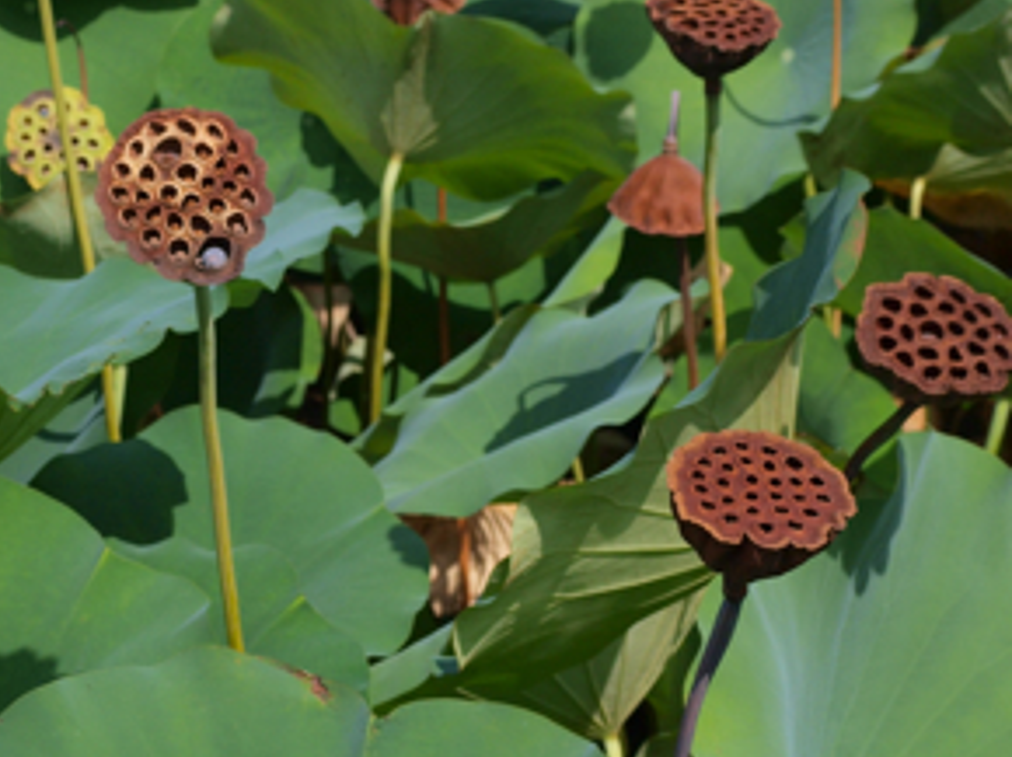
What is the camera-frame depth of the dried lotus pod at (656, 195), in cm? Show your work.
Edge pixels: (629, 228), (693, 164)
Real span parallel to the image plane ≈ 8.4 cm
Span in pixels = sqrt((693 - 629)^2 + (228 - 164)^2) = 91 px
Focal length ≈ 1500 px
Distance from the camera = focal length * real span / span in pixels = 1500 * 8.4 / 91 = 138.5 cm
